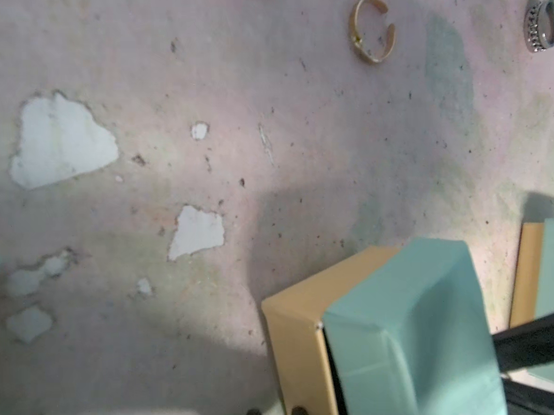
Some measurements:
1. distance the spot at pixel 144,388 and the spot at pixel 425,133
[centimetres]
around 13.0 cm
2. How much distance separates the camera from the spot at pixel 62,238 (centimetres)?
around 6.9 cm
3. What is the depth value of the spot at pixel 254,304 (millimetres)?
around 93 mm
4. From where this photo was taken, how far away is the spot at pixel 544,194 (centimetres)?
around 19.3 cm
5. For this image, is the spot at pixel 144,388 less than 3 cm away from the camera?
nope
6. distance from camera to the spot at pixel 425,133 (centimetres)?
around 13.2 cm
